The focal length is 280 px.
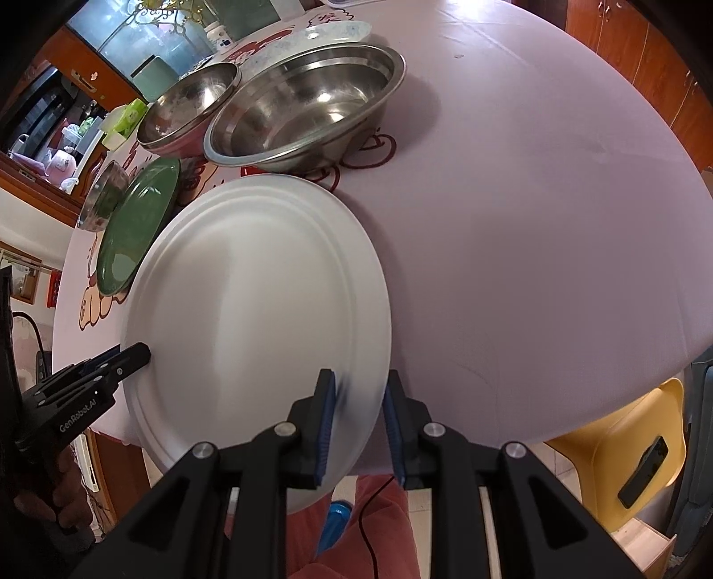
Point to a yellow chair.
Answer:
[624,445]

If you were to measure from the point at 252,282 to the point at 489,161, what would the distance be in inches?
6.76

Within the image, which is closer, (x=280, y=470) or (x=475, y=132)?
(x=280, y=470)

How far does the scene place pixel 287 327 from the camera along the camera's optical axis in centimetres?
14.7

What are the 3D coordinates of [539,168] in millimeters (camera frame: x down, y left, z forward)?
(-92, -121, 134)

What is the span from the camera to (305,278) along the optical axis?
0.492 feet

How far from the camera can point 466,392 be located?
0.394ft

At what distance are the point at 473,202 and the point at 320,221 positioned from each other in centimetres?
8.9

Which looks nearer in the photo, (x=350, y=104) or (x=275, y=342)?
(x=275, y=342)

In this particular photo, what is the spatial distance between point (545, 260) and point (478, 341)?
61 mm

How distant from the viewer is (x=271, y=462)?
0.061 metres

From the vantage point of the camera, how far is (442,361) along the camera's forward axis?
0.127 metres

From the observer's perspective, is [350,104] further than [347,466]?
Yes

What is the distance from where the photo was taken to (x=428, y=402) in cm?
12.4

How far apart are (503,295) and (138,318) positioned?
26.5 centimetres

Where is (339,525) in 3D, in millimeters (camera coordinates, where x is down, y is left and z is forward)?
(721, 61, 683)

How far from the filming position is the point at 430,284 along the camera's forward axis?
0.449 ft

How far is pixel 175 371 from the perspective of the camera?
0.162 meters
